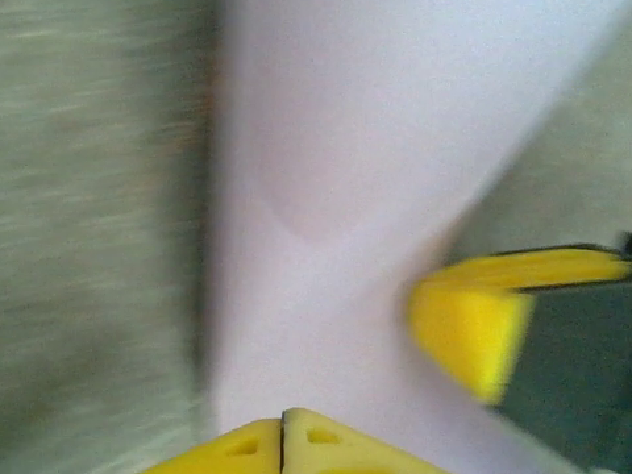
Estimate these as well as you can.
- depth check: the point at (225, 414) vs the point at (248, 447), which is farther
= point at (225, 414)
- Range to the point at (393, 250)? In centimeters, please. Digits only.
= 16.6
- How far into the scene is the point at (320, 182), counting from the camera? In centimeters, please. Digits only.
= 14.2
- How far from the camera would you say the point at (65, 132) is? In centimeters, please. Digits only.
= 9.5
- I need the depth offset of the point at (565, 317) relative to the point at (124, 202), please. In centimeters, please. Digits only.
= 4.1
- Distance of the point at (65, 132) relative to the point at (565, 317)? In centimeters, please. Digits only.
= 13.3
